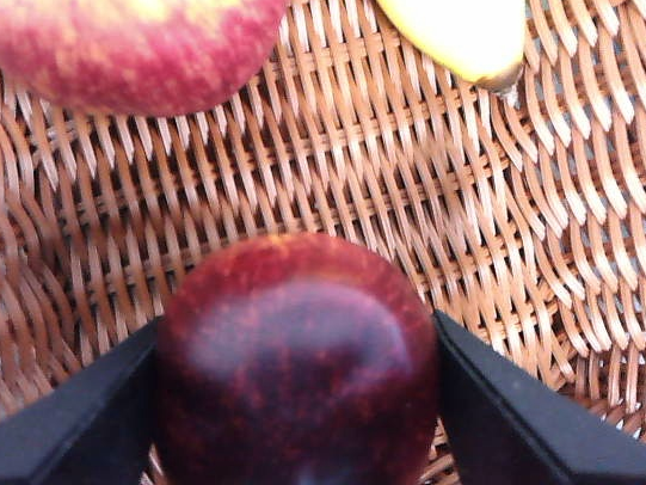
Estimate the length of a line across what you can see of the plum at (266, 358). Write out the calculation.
Actual size ≈ 5.2 cm
Opposite edges: (157, 358), (437, 358)
Apparent size = 437 − 157 = 280 px
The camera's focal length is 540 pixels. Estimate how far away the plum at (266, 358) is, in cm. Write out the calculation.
Distance from the camera = focal length × actual size ÷ apparent size = 540 × 5.2 ÷ 280 = 10.0 cm
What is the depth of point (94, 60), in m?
0.095
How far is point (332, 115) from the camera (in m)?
0.160
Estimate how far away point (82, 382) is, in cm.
9.1
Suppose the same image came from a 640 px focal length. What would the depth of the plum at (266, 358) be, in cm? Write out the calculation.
Distance from the camera = focal length × actual size ÷ apparent size = 640 × 5.2 ÷ 280 = 11.9 cm
